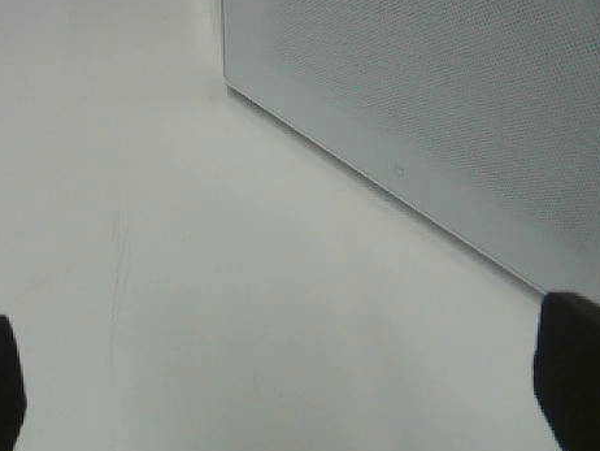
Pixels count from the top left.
<question>What's the range from the camera to the desk at column 64, row 169, in cm?</question>
<answer>47.0 cm</answer>
<question>how far is the desk at column 64, row 169 from the surface at column 157, row 321 in real life
Report lengths in cm.</question>
<answer>15.0 cm</answer>
<question>Is the surface at column 547, row 47 or is the surface at column 373, row 122 the farther one from the camera?</question>
<answer>The surface at column 373, row 122</answer>
<question>In this image, is the surface at column 598, row 358 over 20 cm away from the camera?</question>
<answer>No</answer>
<question>Measured from the camera, is the surface at column 238, row 111 farther than the surface at column 157, row 321?</question>
<answer>Yes</answer>
<question>Estimate the camera's range to the surface at column 469, row 354. Report lengths in cm.</question>
<answer>40.0 cm</answer>
<question>The surface at column 79, row 407: less than 80 cm from camera?</question>
<answer>Yes</answer>
